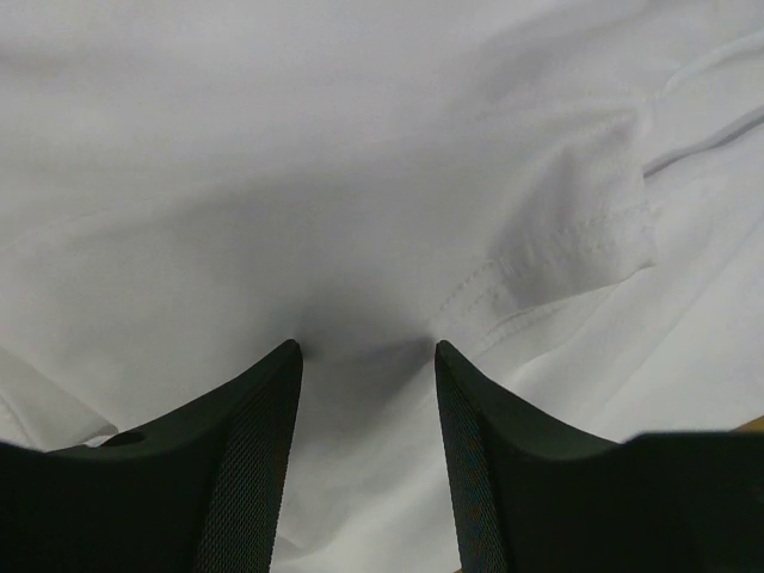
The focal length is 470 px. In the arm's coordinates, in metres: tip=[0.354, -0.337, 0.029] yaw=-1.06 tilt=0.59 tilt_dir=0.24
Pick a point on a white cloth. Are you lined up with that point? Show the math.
White cloth: at (359, 179)
Spot straight below the gripper: (362, 343)
Gap right in the picture ≈ 0.000 m
Gap up in the picture ≈ 0.054 m
Picture right, in the arm's axes = (cos(yaw), sin(yaw)) = (cos(-1.06), sin(-1.06)) = (0.489, -0.872)
Picture up, in the arm's axes = (-sin(yaw), cos(yaw)) = (0.872, 0.489)
Move = gap right × picture right + gap up × picture up = 0.000 × (0.489, -0.872) + 0.054 × (0.872, 0.489) = (0.047, 0.026) m
Target = tip + move = (0.354, -0.337) + (0.047, 0.026) = (0.401, -0.311) m
Length of the move = √(0.047² + 0.026²) = 0.054 m
Lined up (within 0.02 m)? 0.054 ≥ 0.02, so no
